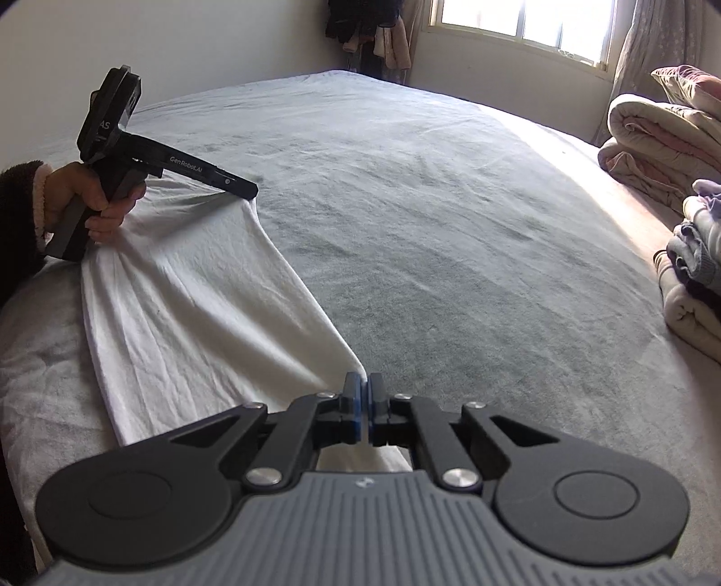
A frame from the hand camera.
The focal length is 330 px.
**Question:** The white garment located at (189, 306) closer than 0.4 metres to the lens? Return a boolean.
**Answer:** true

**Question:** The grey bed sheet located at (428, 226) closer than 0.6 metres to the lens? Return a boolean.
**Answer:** true

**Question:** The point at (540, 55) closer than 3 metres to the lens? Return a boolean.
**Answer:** true

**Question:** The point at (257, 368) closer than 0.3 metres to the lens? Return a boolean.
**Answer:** true

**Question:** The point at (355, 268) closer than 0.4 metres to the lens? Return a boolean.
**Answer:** true

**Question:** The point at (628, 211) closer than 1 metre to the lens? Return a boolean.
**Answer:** true

